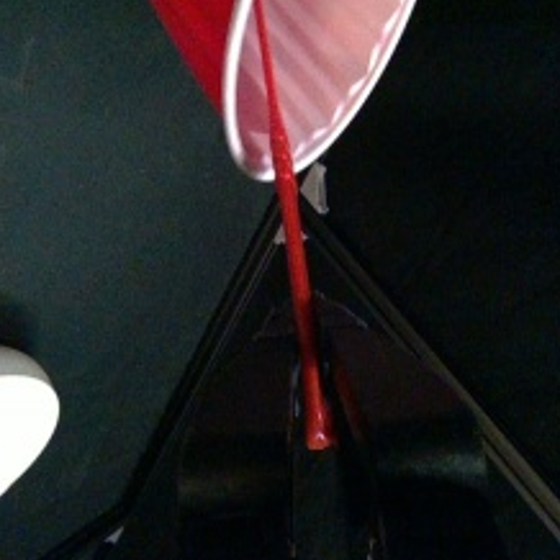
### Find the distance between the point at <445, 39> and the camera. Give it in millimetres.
346 millimetres.

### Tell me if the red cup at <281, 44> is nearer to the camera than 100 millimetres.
No.

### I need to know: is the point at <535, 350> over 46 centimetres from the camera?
No.

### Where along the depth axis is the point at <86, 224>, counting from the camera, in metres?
0.258 metres.

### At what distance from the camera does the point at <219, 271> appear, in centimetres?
42.5 centimetres.

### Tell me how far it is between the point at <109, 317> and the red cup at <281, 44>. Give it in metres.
0.231 metres.

